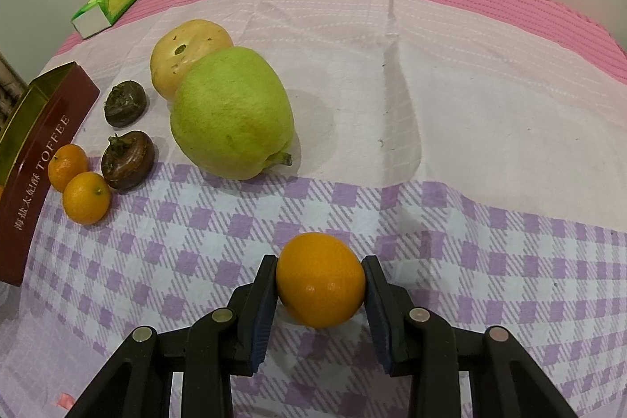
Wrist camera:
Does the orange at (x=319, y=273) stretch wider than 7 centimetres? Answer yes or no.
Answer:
no
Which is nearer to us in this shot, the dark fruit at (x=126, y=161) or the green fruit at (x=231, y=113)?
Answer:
the green fruit
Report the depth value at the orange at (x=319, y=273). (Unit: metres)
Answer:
roughly 0.098 metres
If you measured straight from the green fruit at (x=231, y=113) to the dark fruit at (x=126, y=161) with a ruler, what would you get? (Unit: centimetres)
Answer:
roughly 9.6 centimetres
